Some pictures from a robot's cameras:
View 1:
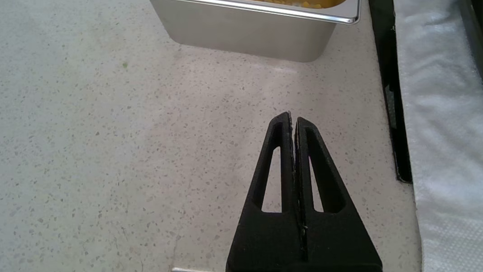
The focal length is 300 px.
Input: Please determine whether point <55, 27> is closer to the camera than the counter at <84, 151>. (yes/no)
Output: no
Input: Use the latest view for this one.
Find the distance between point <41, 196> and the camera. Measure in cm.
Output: 28.0
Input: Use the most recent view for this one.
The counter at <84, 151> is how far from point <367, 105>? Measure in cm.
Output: 28.5
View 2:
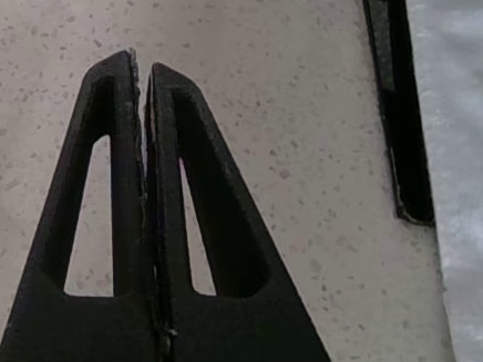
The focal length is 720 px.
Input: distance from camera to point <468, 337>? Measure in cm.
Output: 28.3
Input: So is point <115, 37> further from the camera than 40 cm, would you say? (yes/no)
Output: no
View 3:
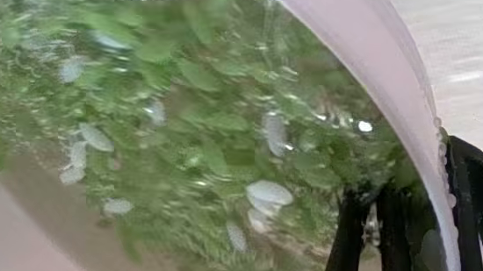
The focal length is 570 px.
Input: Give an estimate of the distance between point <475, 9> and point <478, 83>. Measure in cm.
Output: 3.7
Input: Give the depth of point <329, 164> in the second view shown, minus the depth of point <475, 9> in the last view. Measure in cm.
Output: 4.0
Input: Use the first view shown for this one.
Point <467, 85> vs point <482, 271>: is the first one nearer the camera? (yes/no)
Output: no
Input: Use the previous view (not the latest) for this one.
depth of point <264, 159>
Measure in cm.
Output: 29.2
